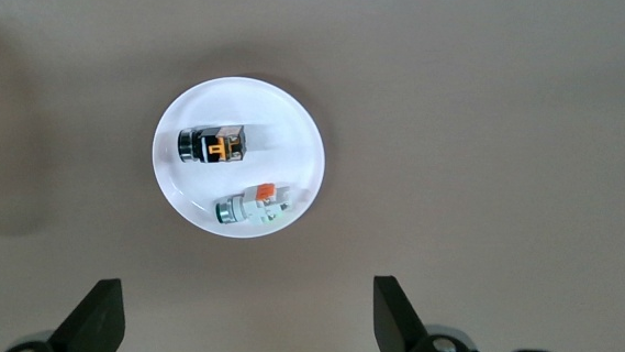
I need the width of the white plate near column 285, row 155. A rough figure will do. About 18 cm across.
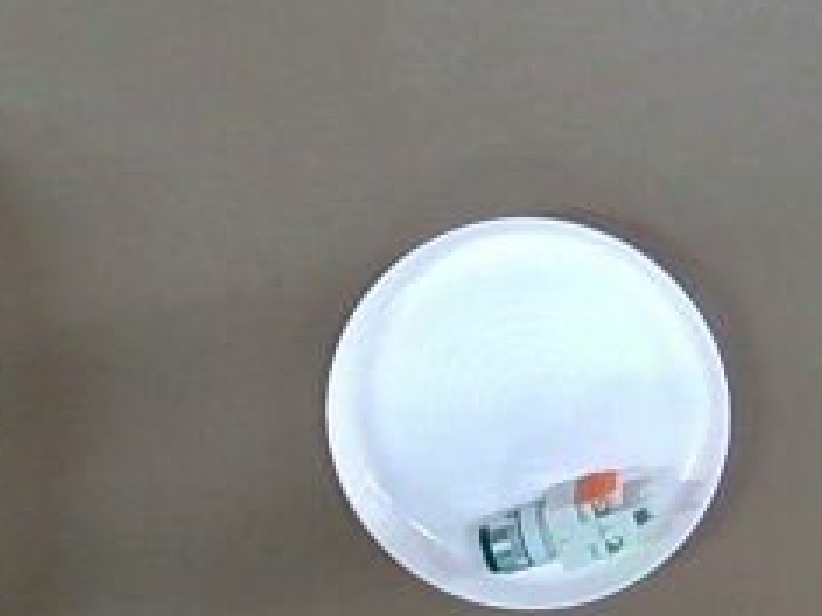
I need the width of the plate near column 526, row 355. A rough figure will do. About 18 cm across.
